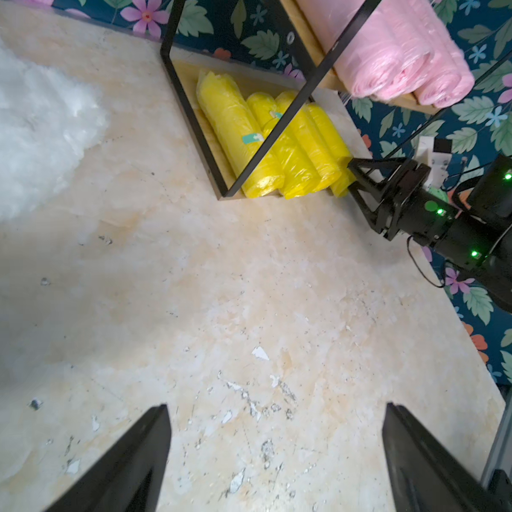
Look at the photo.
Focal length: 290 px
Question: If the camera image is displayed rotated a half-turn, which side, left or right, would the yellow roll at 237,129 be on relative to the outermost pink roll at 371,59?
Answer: Right.

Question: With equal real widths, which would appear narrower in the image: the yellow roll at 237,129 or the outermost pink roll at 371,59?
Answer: The yellow roll.

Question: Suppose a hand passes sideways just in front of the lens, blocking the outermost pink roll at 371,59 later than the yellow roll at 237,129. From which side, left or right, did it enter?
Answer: Left.

